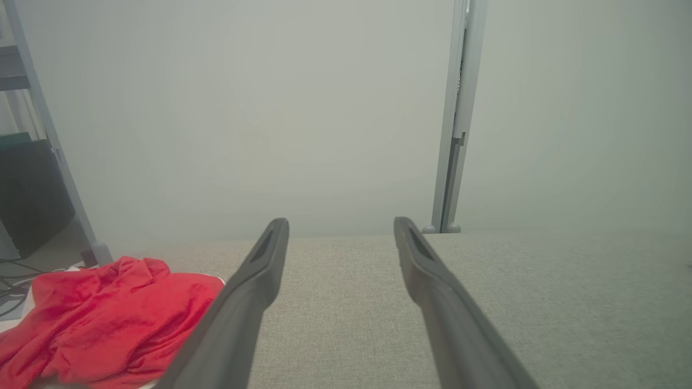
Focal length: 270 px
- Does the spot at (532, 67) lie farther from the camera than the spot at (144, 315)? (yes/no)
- Yes.
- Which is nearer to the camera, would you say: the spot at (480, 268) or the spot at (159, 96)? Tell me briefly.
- The spot at (480, 268), by the look of it.
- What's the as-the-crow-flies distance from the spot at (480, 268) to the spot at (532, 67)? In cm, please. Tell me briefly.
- About 55.4 cm.
